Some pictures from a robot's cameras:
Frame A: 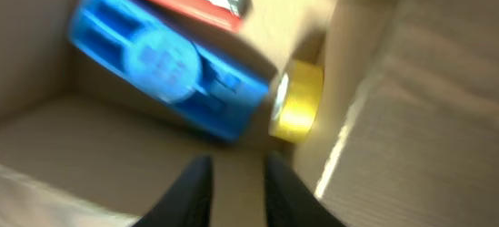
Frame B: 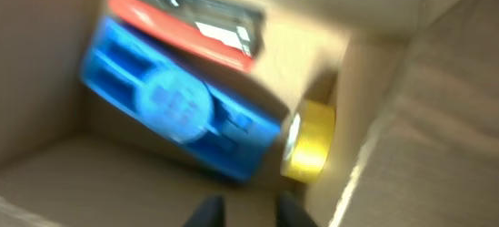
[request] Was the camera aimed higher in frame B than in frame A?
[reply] Yes
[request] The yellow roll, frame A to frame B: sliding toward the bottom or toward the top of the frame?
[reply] Toward the bottom
